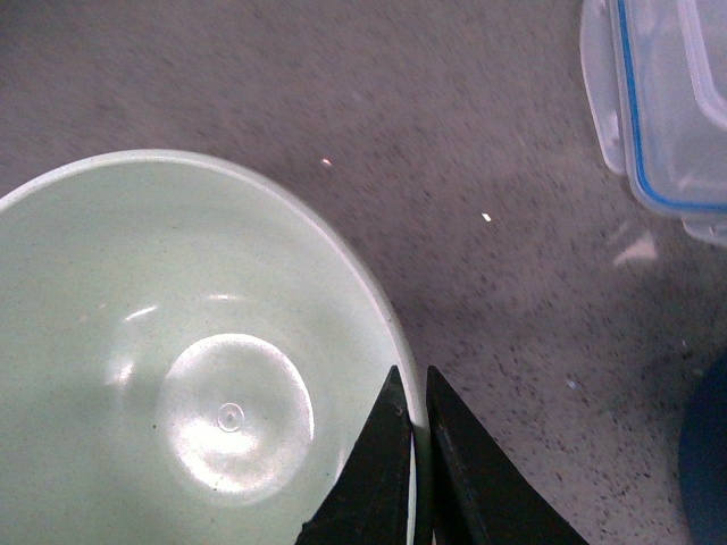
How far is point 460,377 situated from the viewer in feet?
0.685

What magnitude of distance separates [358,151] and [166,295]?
14.8 centimetres

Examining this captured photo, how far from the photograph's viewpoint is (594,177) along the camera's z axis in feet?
0.770

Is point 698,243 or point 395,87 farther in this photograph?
point 395,87

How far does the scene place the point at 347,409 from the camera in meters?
0.140

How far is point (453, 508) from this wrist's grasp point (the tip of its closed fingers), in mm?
33

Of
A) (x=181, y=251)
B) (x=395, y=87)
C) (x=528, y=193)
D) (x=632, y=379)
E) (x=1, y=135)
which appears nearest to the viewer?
(x=181, y=251)

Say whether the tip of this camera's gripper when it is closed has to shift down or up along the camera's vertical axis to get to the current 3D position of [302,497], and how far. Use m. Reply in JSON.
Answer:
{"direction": "down", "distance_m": 0.047}

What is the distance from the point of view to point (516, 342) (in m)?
0.211

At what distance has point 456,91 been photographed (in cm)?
26.5

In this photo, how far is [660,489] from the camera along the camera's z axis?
0.184 metres

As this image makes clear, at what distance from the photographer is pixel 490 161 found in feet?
0.807

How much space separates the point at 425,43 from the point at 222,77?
0.429 ft

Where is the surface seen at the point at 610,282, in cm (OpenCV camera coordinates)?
(11.8, 0.2, 21.5)

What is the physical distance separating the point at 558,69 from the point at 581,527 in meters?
0.238

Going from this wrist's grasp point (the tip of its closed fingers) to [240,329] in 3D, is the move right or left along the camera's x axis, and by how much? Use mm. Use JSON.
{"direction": "left", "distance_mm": 50}

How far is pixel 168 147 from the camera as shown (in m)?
0.275

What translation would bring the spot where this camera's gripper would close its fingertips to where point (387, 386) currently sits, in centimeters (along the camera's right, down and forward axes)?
(-0.3, -0.1, -1.1)

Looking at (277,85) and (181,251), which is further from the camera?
(277,85)

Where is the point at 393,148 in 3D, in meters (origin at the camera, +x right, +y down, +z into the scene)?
(0.017, -0.074, 0.256)

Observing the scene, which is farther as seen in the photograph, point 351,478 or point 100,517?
point 100,517

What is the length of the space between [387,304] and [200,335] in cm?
9.2

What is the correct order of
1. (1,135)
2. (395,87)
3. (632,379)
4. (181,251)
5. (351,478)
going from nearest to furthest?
(351,478) → (181,251) → (632,379) → (395,87) → (1,135)

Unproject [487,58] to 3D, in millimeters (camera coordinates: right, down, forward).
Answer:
(74, -132, 270)

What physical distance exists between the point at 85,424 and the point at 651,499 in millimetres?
216

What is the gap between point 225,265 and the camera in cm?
14.1

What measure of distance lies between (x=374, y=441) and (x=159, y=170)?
68mm
